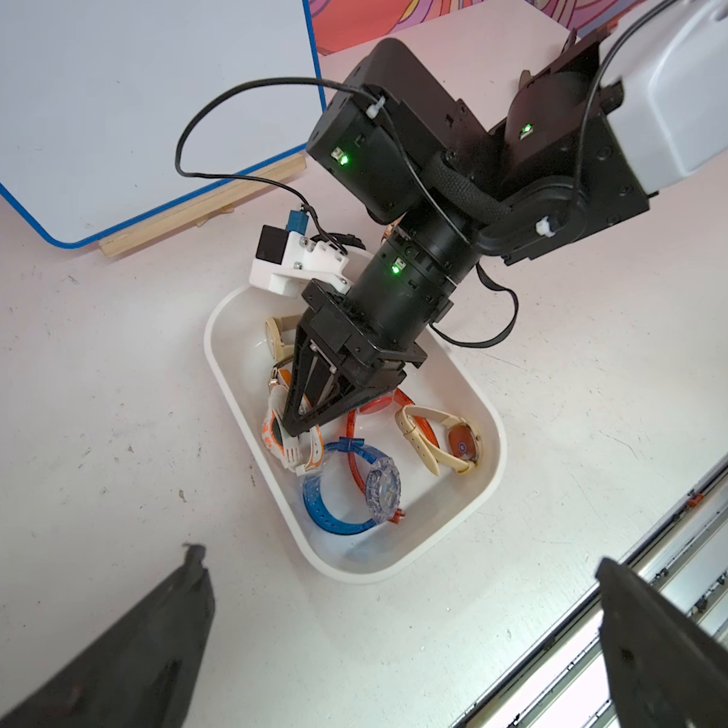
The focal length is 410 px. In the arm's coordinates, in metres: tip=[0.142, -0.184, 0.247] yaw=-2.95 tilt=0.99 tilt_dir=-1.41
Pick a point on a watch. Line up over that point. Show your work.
Watch: at (382, 481)
Spot straight below the gripper: (383, 601)
Offset right in the image ≈ -0.003 m
Offset up in the image ≈ 0.072 m
Image right, in the arm's axes = (cos(yaw), sin(yaw)) = (cos(-2.95), sin(-2.95)) = (-0.982, -0.190)
Image up, in the arm's axes = (-sin(yaw), cos(yaw)) = (0.190, -0.982)
Move = offset right * image right + offset up * image up = -0.003 * (-0.982, -0.190) + 0.072 * (0.190, -0.982) = (0.017, -0.070) m
Goal = tip + move = (0.142, -0.184) + (0.017, -0.070) = (0.159, -0.254) m
Distance to move = sqrt(0.017^2 + (-0.070)^2) = 0.072 m
Lined up to begin with (within 0.02 m)? 0.072 >= 0.02, so no
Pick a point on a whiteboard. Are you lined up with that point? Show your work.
Whiteboard: at (63, 89)
Spot straight below the gripper: (383, 601)
Offset right in the image ≈ -0.255 m
Offset up in the image ≈ 0.322 m
Image right, in the arm's axes = (cos(yaw), sin(yaw)) = (cos(-2.95), sin(-2.95)) = (-0.982, -0.190)
Image up, in the arm's axes = (-sin(yaw), cos(yaw)) = (0.190, -0.982)
Move = offset right * image right + offset up * image up = -0.255 * (-0.982, -0.190) + 0.322 * (0.190, -0.982) = (0.312, -0.268) m
Goal = tip + move = (0.142, -0.184) + (0.312, -0.268) = (0.454, -0.452) m
Distance to move = sqrt(0.312^2 + (-0.268)^2) = 0.411 m
Lined up (within 0.02 m)? 0.411 >= 0.02, so no
